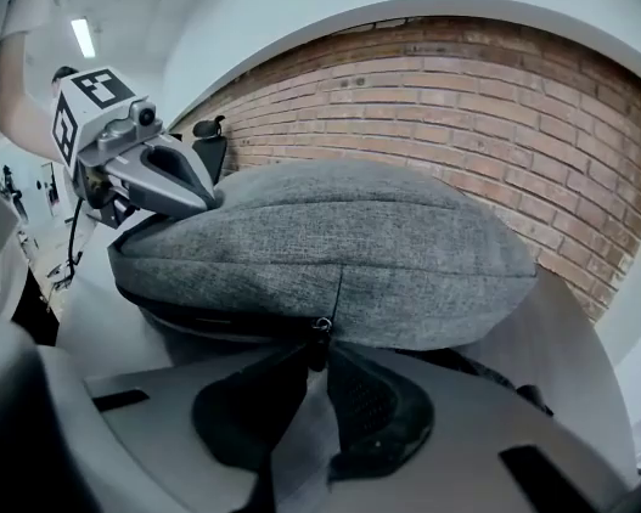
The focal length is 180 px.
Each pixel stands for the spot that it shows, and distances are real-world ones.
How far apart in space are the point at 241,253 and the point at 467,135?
0.638 meters

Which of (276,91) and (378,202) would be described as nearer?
(378,202)

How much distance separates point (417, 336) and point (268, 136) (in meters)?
1.139

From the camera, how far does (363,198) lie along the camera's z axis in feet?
0.374

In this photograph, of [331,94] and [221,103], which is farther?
[221,103]

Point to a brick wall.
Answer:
(513,120)

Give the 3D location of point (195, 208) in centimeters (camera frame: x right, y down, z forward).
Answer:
(-10.7, -4.1, 13.6)

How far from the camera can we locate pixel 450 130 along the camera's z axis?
40.4 cm

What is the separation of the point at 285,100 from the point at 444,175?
2.696 ft

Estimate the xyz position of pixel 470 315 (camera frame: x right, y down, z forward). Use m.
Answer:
(0.107, 0.043, 0.107)

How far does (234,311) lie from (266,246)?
0.050m

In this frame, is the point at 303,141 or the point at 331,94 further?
the point at 303,141

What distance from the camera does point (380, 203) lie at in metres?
0.113

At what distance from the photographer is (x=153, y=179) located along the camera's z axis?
11.4 cm

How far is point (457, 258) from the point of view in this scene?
10.9cm

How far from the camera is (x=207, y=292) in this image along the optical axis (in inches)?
4.45

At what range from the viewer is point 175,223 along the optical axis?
130 millimetres

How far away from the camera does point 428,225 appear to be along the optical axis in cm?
11.1
